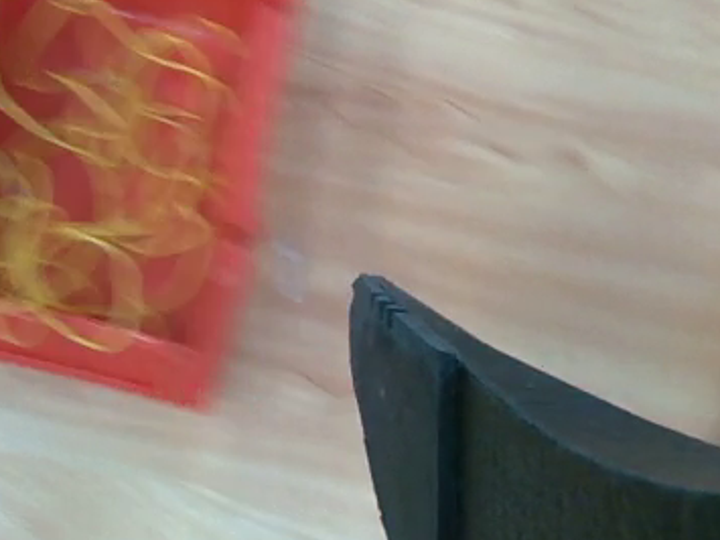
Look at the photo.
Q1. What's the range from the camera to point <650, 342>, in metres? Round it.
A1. 0.40 metres

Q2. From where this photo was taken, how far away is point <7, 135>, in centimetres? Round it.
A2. 33 centimetres

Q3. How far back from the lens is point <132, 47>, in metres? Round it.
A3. 0.36 metres

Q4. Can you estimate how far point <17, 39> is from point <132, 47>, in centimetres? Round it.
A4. 5 centimetres

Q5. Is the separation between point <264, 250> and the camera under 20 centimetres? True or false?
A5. false

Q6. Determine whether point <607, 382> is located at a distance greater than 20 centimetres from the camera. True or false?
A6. true

